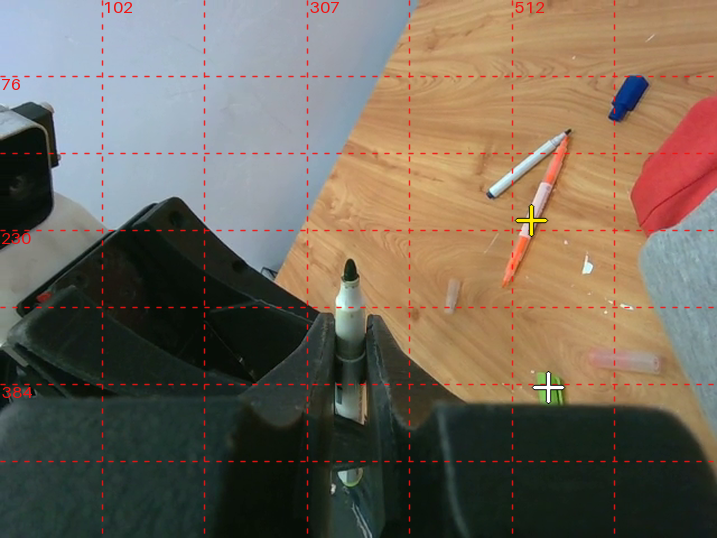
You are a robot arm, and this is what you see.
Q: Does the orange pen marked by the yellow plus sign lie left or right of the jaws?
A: Right for the orange pen marked by the yellow plus sign.
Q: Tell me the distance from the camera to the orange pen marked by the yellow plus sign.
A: 35.9 cm or so.
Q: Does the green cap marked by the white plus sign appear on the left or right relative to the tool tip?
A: Right, no doubt.
